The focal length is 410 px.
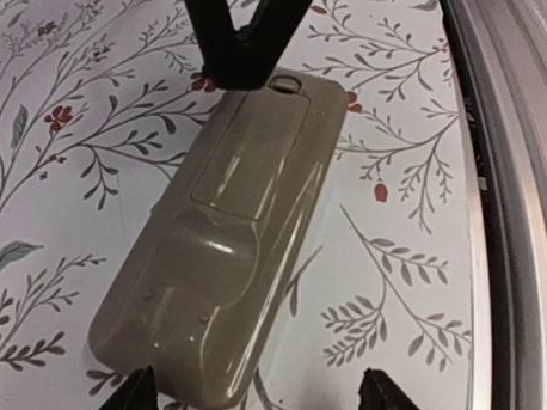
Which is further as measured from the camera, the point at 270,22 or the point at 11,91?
the point at 11,91

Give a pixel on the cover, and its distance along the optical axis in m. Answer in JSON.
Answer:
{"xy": [262, 154], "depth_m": 0.130}

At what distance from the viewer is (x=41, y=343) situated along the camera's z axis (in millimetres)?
117

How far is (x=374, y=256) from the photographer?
14.0 cm

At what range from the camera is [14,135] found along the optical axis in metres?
0.164

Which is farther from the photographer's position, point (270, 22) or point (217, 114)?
point (217, 114)

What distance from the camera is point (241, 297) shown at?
4.27 inches

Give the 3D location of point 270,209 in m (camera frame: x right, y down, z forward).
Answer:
(-0.001, 0.001, 0.123)

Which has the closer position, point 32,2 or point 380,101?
point 380,101

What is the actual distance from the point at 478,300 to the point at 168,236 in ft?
0.365

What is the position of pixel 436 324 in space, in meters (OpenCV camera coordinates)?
(0.055, 0.041, 0.127)

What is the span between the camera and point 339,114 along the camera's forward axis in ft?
0.500

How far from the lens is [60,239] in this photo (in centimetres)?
13.8

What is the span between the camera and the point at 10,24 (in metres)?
0.215

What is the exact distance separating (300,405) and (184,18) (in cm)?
20.2

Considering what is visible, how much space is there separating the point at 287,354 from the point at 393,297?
0.041 metres

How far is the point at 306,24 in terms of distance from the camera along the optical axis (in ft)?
0.691

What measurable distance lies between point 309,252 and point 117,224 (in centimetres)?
7.0
